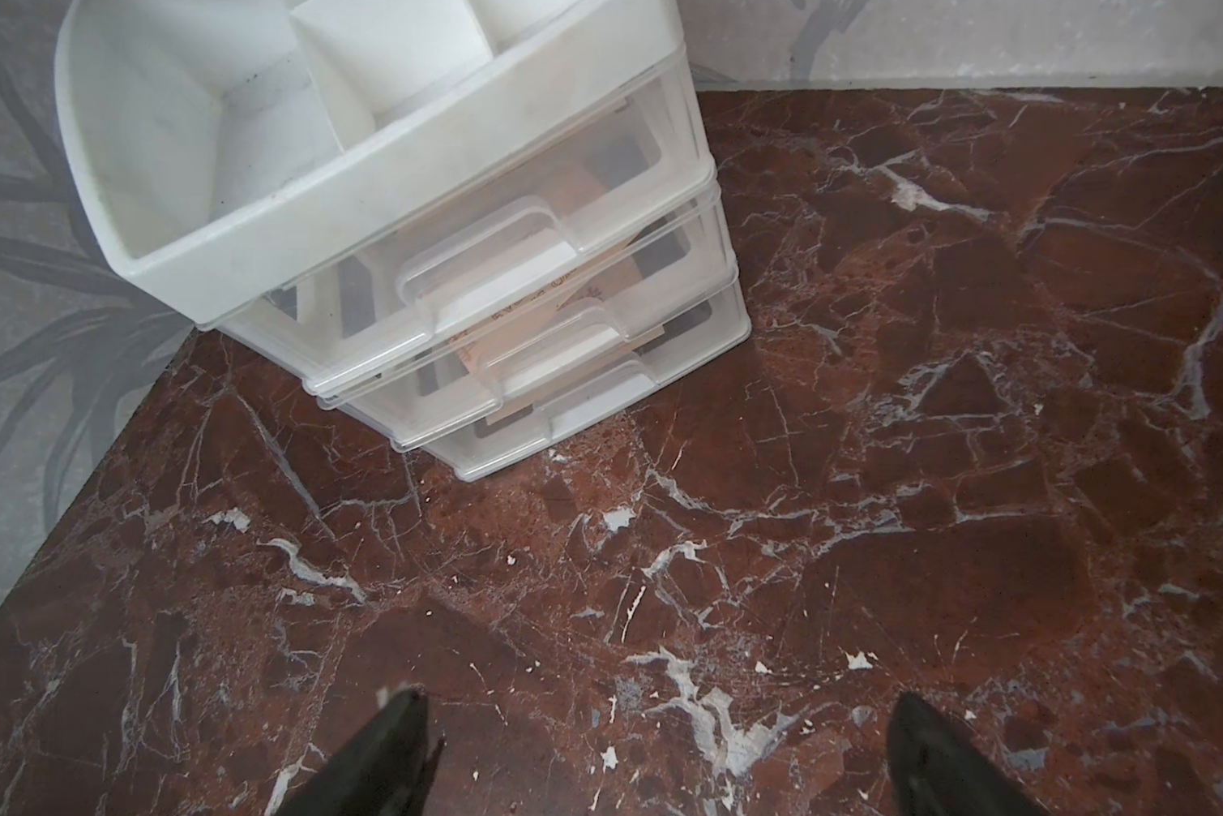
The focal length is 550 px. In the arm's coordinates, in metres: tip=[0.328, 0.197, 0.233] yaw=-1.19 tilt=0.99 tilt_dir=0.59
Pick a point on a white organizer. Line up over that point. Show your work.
White organizer: at (710, 326)
Going straight down, the gripper lands at: (786, 719)
Gap right in the image ≈ -0.023 m
Gap up in the image ≈ 0.212 m
Image right, in the arm's axes = (cos(yaw), sin(yaw)) = (cos(-1.19), sin(-1.19)) = (0.372, -0.928)
Image up, in the arm's axes = (-sin(yaw), cos(yaw)) = (0.928, 0.372)
Move = gap right * image right + gap up * image up = -0.023 * (0.372, -0.928) + 0.212 * (0.928, 0.372) = (0.188, 0.100) m
New position = tip + move = (0.328, 0.197) + (0.188, 0.100) = (0.516, 0.297) m
Length of the move = sqrt(0.188^2 + 0.100^2) = 0.213 m
Already lined up (within 0.02 m)? 0.213 >= 0.02, so no
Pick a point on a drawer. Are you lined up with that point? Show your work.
Drawer: at (343, 323)
Going straight down, the gripper lands at: (786, 719)
Gap right in the image ≈ -0.175 m
Gap up in the image ≈ 0.154 m
Image right, in the arm's axes = (cos(yaw), sin(yaw)) = (cos(-1.19), sin(-1.19)) = (0.372, -0.928)
Image up, in the arm's axes = (-sin(yaw), cos(yaw)) = (0.928, 0.372)
Move = gap right * image right + gap up * image up = -0.175 * (0.372, -0.928) + 0.154 * (0.928, 0.372) = (0.078, 0.220) m
New position = tip + move = (0.328, 0.197) + (0.078, 0.220) = (0.406, 0.417) m
Length of the move = sqrt(0.078^2 + 0.220^2) = 0.233 m
Lined up (within 0.02 m)? 0.233 >= 0.02, so no
